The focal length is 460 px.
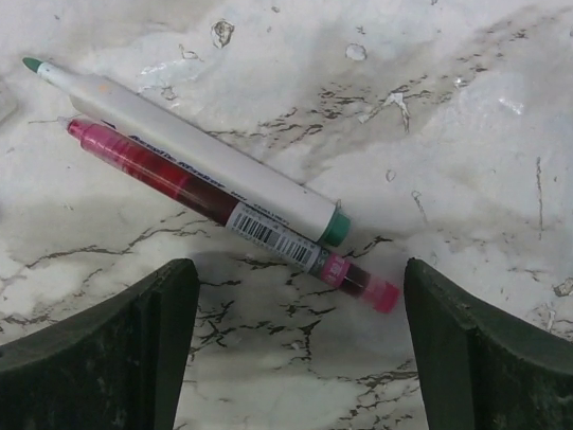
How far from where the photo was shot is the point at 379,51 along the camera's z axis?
0.139 metres

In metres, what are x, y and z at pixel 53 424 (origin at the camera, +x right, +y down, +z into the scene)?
(-0.035, 0.031, 0.071)

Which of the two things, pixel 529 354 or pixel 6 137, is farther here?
pixel 6 137

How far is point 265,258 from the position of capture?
154 mm

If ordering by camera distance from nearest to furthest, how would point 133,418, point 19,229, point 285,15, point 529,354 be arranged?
point 529,354
point 133,418
point 285,15
point 19,229

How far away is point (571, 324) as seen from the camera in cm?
14.8

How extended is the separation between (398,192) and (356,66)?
0.136ft

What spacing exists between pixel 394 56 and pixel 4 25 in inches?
4.82

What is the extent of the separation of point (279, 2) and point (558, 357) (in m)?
0.120

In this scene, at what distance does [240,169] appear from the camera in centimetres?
14.5

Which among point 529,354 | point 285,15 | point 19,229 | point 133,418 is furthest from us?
point 19,229

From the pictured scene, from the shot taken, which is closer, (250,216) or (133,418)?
(133,418)

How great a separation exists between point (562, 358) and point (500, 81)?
0.097 m

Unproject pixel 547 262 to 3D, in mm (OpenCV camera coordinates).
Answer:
(85, 15, 145)

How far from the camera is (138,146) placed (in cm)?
14.4

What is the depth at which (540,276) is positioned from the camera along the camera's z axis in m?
0.146

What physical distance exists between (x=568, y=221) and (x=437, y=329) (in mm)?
73

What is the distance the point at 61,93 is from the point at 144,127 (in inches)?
1.26

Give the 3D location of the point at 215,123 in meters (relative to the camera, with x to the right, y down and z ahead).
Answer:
(-0.022, -0.029, 0.147)

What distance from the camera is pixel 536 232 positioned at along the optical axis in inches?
5.66

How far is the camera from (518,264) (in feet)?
0.479

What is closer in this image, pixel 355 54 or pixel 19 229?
pixel 355 54

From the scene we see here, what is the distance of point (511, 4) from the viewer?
13.2 centimetres
